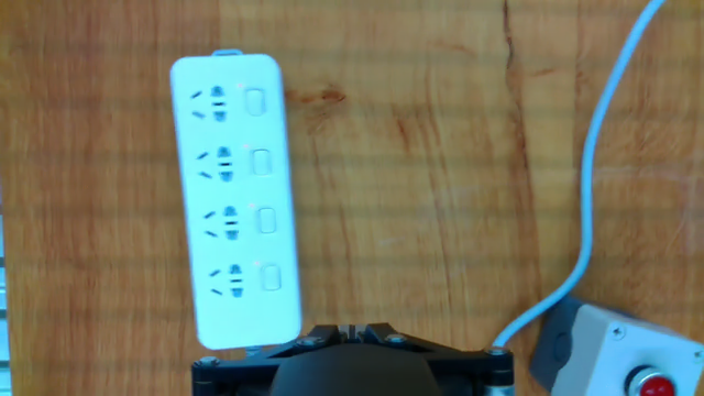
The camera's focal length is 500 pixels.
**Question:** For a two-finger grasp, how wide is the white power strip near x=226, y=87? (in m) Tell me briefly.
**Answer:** 0.075 meters, roughly.

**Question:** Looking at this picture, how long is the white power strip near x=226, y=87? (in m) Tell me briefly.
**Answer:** close to 0.207 meters

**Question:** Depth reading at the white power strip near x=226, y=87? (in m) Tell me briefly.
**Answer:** Roughly 0.347 meters from the viewpoint.

